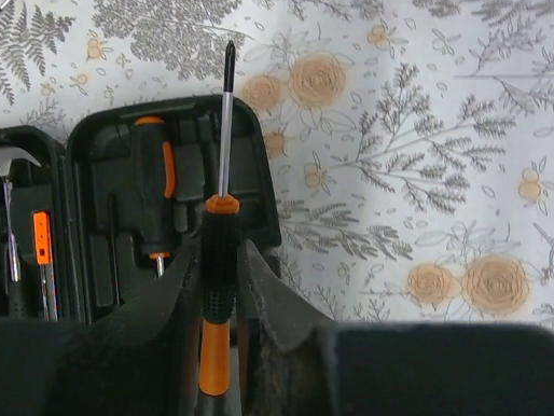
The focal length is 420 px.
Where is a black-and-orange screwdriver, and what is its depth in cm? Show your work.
Position in the image: (221, 234)
Opposite edges: (202, 235), (240, 237)
Apparent size = √((240 - 202)² + (237 - 235)²) = 38 px
Physical size ≈ 1.3 cm
Distance from the camera = focal length × physical size / apparent size = 420 × 1.3 / 38 = 14.4 cm
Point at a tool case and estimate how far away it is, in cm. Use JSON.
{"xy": [96, 235], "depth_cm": 31.0}
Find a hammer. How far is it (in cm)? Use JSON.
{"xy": [0, 156], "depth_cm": 32.6}
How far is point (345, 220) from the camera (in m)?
0.30
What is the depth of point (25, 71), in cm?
35.4
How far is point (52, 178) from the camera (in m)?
0.31
